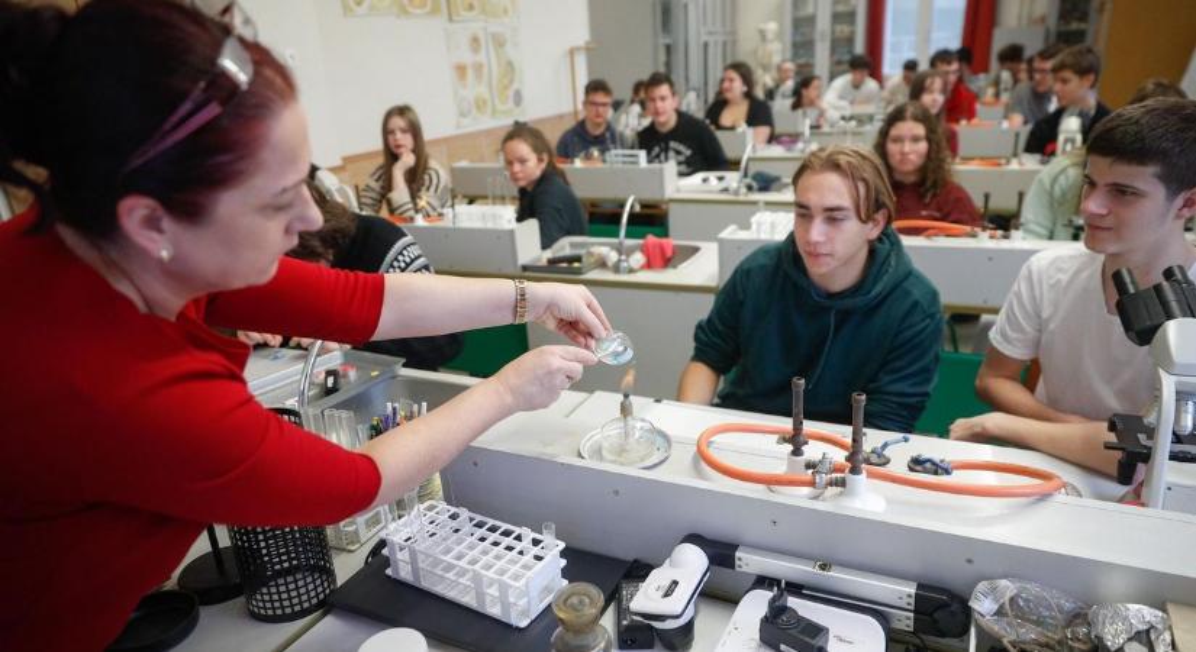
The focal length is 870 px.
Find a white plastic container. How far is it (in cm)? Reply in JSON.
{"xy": [476, 561], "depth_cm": 103.4}
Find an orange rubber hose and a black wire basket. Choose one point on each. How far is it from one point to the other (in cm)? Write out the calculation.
Orange rubber hose: at (880, 473), depth ≈ 105.6 cm
Black wire basket: at (283, 565), depth ≈ 106.7 cm
Offset in the image plane ≈ 73.8 cm
Depth offset = 106.7 - 105.6 = 1.1 cm
Distance = √(offset in the image plane² + depth offset²) = √(73.8² + 1.1²) = 73.8 cm
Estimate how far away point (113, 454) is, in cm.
72.8
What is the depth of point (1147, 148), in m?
1.348
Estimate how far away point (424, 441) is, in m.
0.914
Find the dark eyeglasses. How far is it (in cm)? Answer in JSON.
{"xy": [202, 102], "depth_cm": 70.6}
